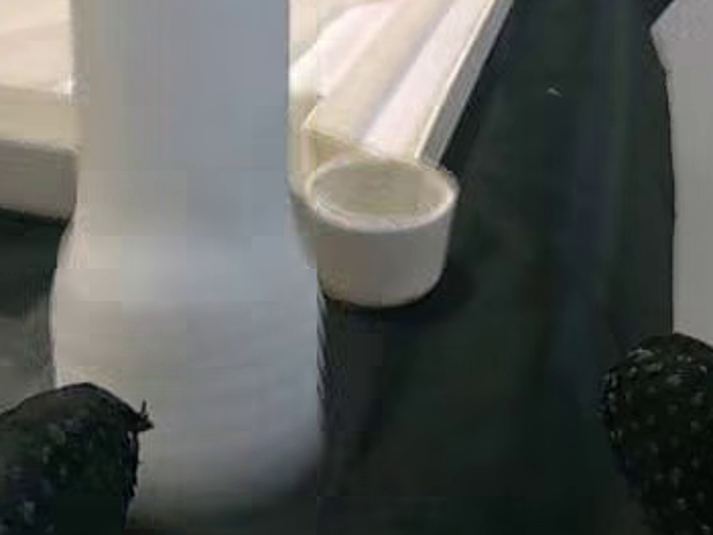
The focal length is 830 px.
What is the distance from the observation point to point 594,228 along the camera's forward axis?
12.48 inches

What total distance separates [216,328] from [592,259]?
153mm

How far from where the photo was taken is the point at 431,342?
0.872 feet

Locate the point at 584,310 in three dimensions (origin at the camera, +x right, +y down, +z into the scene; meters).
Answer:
(0.075, 0.014, 0.276)

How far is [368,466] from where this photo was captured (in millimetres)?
222

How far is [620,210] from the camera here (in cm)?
32.8

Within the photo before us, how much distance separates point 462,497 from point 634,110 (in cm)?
26.0

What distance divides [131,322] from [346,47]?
0.917ft

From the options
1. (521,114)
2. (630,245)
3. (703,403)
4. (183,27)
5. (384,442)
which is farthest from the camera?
(521,114)

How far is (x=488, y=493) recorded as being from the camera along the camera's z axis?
213 mm

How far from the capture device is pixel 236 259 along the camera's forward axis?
20.7cm

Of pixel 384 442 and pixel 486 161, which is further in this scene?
pixel 486 161

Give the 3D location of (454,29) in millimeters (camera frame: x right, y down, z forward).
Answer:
(54, -131, 474)

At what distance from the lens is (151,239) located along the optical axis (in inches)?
7.88

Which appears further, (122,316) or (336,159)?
(336,159)

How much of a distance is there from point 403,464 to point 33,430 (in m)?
0.155

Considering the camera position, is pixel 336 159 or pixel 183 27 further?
pixel 336 159

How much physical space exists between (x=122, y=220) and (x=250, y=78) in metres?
0.046

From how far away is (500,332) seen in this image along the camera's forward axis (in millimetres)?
269

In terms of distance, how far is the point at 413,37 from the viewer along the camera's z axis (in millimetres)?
464

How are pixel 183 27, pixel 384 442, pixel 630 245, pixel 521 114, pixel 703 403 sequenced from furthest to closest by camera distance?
pixel 521 114, pixel 630 245, pixel 384 442, pixel 183 27, pixel 703 403

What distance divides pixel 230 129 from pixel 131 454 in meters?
0.111

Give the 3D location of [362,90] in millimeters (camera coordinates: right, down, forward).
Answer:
(3, -83, 402)
